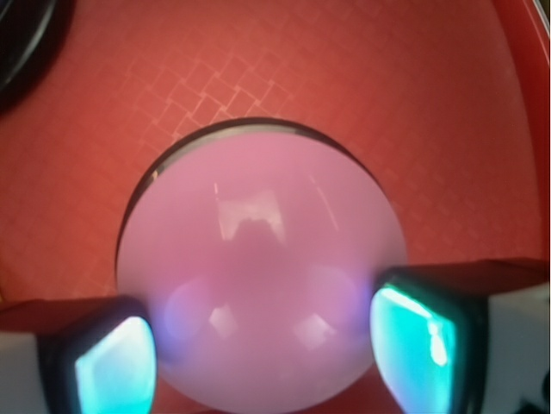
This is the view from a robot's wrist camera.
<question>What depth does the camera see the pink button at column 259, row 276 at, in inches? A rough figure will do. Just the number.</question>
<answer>3</answer>
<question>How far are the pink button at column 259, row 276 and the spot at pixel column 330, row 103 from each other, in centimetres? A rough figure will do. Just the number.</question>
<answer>7</answer>
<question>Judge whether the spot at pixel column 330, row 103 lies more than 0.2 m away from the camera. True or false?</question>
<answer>False.</answer>
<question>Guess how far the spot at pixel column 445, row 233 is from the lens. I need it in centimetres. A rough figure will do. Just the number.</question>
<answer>11</answer>
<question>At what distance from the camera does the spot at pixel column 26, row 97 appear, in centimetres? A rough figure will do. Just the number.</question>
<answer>9</answer>
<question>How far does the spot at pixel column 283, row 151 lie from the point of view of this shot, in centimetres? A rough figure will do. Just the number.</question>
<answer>7</answer>
